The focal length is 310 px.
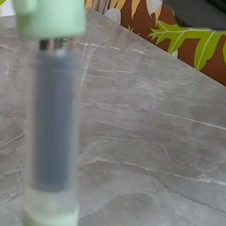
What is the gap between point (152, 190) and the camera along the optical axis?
1.307 feet

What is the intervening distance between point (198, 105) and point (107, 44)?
9.04 inches

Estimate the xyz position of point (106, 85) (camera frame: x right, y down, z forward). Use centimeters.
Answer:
(-1.7, -4.7, 55.9)

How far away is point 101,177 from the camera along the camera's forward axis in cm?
38.5

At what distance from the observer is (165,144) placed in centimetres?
48.1

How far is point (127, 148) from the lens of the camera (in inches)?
17.42

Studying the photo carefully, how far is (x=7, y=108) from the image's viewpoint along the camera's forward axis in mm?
419

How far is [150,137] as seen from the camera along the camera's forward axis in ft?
1.579

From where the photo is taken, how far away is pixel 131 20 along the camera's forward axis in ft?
2.845

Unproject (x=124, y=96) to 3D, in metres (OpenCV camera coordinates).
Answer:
(0.015, -0.027, 0.549)

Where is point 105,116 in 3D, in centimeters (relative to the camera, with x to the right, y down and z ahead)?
(-1.7, 0.4, 48.4)

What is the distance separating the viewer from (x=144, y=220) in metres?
0.359

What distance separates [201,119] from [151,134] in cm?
12.3

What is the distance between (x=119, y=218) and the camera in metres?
0.347
